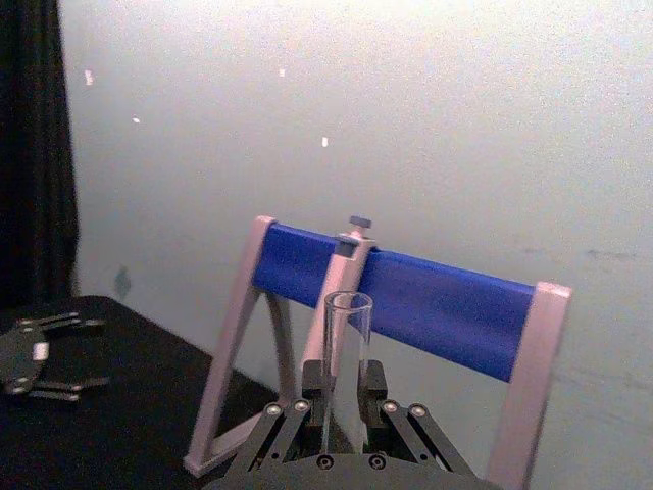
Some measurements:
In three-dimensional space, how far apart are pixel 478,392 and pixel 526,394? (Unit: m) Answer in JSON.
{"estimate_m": 0.172}
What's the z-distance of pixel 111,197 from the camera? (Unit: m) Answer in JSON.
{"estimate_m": 0.813}
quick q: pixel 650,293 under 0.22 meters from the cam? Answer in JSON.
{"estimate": false}
